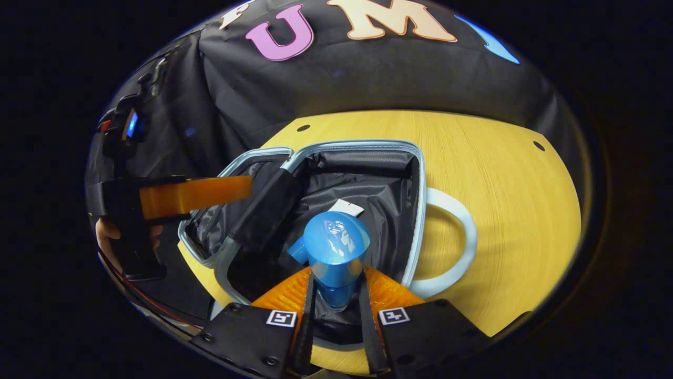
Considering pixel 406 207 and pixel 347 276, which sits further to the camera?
pixel 406 207

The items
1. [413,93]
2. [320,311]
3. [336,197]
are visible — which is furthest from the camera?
[413,93]

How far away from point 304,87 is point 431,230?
678 mm

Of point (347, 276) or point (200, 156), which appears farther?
point (200, 156)

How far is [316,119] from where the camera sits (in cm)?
63.3

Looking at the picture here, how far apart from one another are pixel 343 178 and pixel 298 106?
52.3 cm

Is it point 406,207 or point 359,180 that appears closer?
point 406,207

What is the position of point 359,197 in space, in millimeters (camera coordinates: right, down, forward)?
(40, 7, 291)

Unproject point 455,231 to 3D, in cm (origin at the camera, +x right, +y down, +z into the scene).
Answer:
(18.2, 6.5, 20.8)

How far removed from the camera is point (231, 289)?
158 mm

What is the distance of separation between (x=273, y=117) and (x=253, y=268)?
0.753 metres

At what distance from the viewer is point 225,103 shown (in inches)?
23.70

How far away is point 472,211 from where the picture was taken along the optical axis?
0.218 metres

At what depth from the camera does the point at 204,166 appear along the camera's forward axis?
679 millimetres

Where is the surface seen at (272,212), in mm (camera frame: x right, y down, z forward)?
(-103, 33, 256)

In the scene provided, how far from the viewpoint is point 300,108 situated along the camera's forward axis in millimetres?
631

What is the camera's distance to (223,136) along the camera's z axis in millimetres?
710

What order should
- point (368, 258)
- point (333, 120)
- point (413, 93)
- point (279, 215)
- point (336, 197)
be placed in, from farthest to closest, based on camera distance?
point (333, 120) → point (413, 93) → point (336, 197) → point (279, 215) → point (368, 258)

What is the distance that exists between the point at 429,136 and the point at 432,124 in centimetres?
9.1

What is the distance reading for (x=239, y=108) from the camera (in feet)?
2.125

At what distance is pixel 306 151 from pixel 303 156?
0.035 feet

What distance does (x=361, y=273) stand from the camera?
120mm

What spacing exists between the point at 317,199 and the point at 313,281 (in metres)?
0.209
